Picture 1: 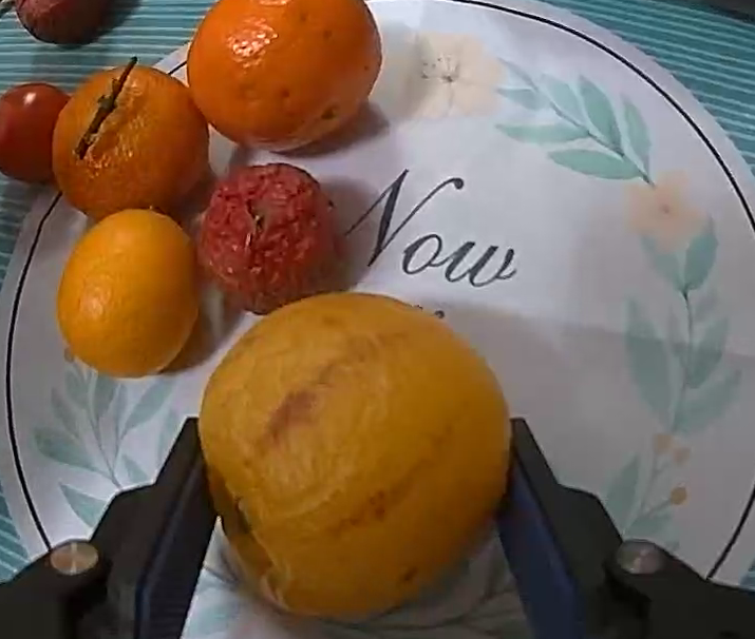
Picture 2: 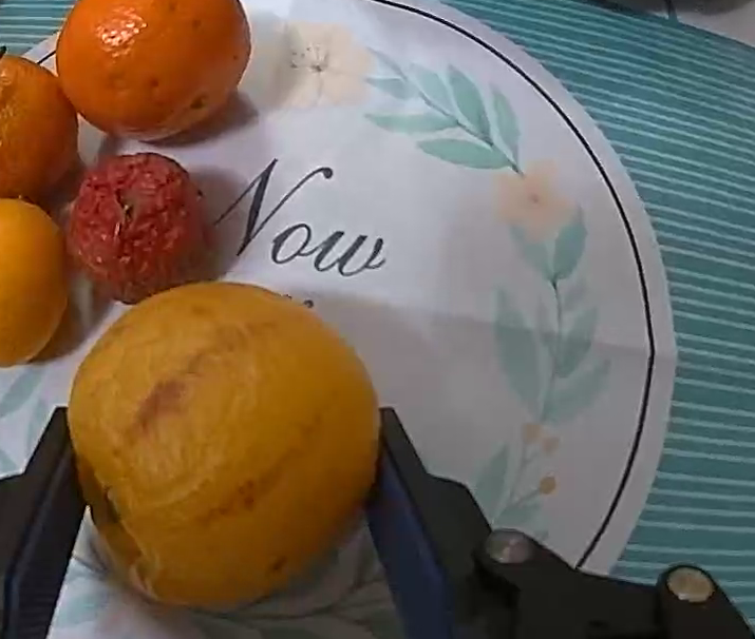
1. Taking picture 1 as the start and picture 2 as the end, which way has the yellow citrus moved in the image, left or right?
left
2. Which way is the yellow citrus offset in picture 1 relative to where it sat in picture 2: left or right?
right
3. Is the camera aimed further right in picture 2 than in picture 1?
yes
